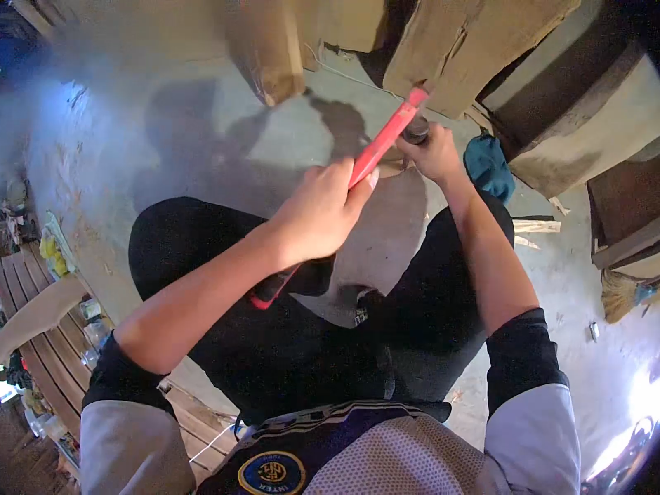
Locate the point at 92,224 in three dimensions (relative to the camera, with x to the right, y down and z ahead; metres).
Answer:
(-1.209, -0.125, 0.874)

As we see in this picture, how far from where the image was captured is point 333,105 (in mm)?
620

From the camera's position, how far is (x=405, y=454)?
0.150 m

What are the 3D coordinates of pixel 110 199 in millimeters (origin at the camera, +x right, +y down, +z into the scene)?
(-977, -222, 812)

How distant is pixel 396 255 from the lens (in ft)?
2.097

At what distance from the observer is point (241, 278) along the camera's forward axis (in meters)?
0.227

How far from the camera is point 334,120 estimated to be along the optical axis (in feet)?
2.079

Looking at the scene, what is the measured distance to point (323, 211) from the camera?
0.223 m

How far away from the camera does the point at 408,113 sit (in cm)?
23.2

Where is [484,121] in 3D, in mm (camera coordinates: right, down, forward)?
(430, -342, 542)

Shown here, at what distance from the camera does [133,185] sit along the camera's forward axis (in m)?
0.768

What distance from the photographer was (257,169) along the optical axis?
68.2cm
